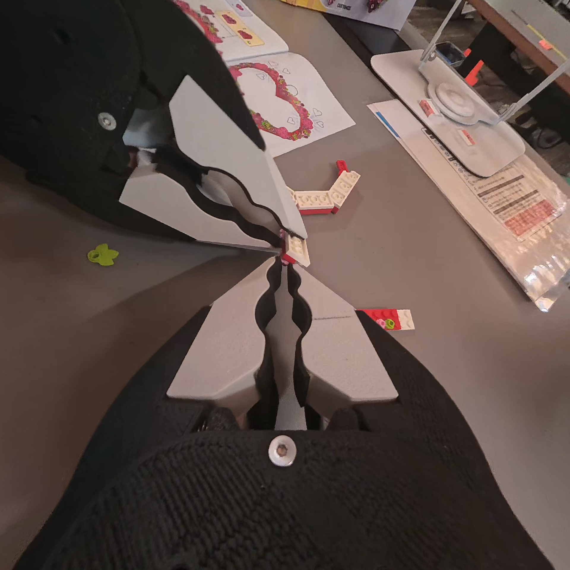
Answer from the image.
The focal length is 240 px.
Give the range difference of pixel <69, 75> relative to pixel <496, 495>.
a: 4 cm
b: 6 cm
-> a
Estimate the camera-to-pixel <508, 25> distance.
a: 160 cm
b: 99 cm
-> b
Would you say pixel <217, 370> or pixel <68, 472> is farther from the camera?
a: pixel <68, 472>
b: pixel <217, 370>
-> a
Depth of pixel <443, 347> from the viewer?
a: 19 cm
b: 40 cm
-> a
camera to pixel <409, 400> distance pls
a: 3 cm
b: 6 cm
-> b
